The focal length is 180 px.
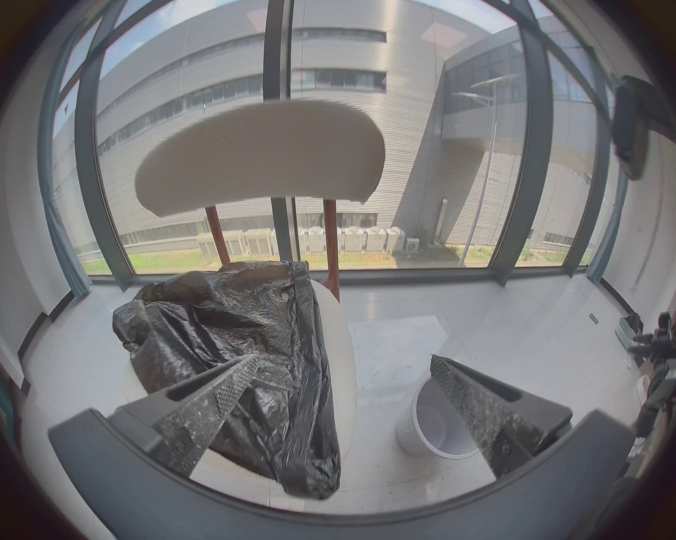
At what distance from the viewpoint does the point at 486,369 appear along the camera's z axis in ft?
1.983

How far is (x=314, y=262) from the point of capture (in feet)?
3.596
